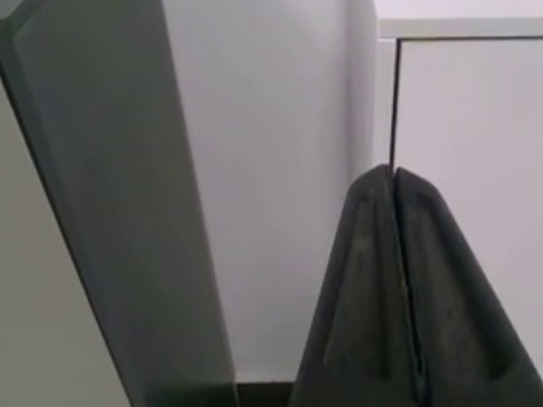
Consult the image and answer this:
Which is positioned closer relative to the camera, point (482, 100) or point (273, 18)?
point (482, 100)

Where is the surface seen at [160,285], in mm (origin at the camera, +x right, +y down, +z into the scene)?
(-94, 71, 555)

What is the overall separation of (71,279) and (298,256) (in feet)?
1.167

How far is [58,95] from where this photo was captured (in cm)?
37.1

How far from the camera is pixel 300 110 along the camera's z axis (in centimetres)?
62.3

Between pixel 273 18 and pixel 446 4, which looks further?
pixel 273 18

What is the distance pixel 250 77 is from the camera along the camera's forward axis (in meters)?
0.608

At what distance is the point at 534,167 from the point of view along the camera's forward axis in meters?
0.341

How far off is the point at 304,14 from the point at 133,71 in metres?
0.167

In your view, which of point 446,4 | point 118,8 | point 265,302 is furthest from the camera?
point 265,302

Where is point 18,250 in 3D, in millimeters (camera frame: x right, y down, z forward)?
(-153, 29, 400)

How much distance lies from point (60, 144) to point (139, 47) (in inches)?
6.50

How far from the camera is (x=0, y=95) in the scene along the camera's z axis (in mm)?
339

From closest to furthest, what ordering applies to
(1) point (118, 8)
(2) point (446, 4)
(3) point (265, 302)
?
(2) point (446, 4)
(1) point (118, 8)
(3) point (265, 302)

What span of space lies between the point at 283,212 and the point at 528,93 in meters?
0.401

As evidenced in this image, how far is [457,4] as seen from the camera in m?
0.314

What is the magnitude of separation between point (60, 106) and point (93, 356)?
181 millimetres

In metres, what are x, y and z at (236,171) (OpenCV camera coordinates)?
(-0.034, -0.033, 0.668)

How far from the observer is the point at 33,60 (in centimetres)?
34.5

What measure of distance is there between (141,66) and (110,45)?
0.063 metres

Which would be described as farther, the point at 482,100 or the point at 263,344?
the point at 263,344

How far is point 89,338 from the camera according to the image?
0.443 metres

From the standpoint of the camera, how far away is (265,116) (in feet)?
2.069
